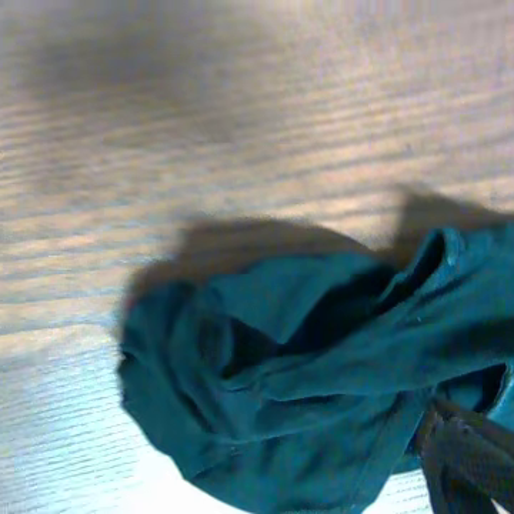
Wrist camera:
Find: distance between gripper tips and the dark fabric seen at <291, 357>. approx 0.160 meters
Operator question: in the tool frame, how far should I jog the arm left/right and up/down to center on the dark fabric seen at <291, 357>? right: 0.054 meters, down: 0.083 meters
